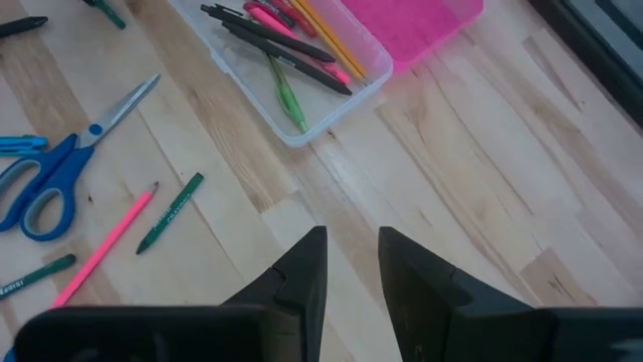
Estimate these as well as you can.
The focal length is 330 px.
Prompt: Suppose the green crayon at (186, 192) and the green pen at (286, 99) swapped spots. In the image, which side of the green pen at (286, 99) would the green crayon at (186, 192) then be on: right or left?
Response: right

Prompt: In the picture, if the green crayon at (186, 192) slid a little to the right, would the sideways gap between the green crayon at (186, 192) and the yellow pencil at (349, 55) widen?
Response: no

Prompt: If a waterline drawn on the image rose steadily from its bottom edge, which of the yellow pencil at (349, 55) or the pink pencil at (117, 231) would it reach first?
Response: the pink pencil

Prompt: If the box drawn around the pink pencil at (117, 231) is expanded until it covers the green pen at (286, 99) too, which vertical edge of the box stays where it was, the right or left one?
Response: left

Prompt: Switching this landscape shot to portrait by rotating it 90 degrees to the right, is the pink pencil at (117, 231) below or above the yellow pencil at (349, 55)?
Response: above

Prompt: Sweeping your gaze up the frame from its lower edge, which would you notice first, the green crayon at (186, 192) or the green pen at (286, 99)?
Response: the green crayon

